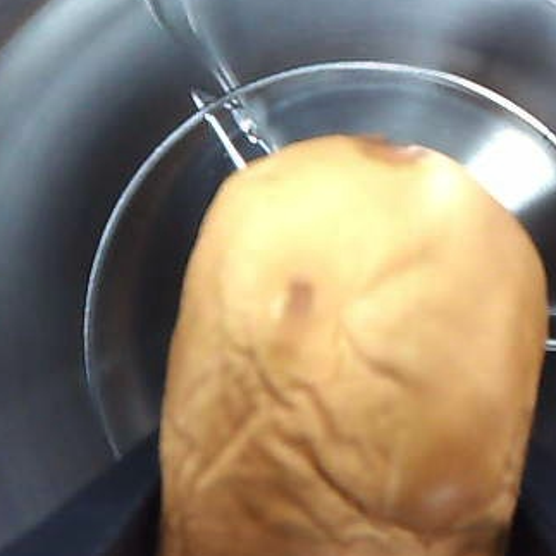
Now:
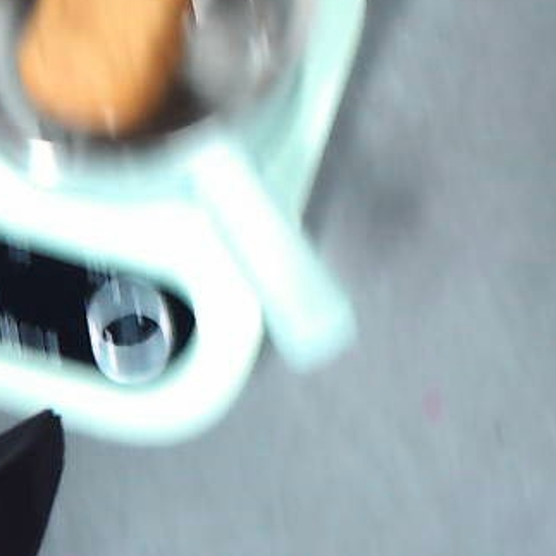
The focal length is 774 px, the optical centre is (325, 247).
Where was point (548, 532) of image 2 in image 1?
out of view
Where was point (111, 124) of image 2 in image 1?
out of view
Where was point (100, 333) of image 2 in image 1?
out of view
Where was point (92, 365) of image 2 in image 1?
out of view
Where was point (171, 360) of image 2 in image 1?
out of view
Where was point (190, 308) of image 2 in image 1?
out of view
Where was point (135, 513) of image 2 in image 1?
out of view
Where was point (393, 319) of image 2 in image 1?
out of view
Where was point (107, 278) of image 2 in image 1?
out of view
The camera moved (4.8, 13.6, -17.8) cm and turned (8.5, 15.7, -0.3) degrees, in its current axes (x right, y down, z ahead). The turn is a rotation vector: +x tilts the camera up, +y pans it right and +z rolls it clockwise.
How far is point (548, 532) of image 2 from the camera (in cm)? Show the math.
Match in image 1: out of view, so can't triangulate
Depth by eye ≈ 39.9 cm
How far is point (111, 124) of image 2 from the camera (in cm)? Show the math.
Match in image 1: out of view, so can't triangulate
Depth by eye ≈ 26.8 cm
